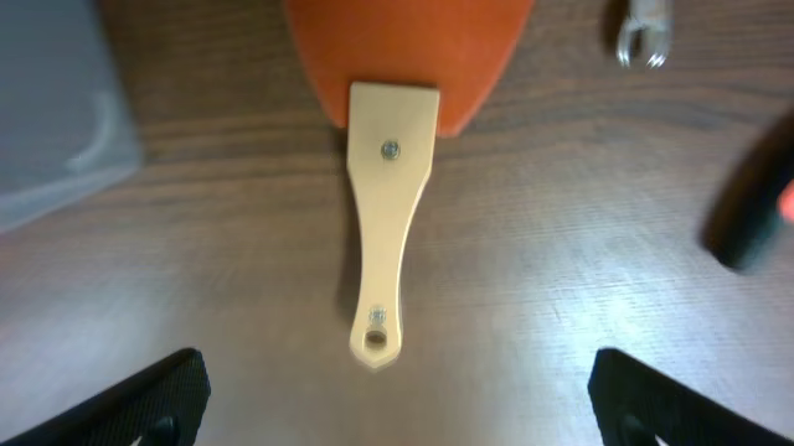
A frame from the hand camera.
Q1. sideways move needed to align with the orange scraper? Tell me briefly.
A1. 0.4cm to the right, roughly.

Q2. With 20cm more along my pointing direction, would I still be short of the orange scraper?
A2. no

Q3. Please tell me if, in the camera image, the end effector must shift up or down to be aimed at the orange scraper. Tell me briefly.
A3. Up, in the camera frame.

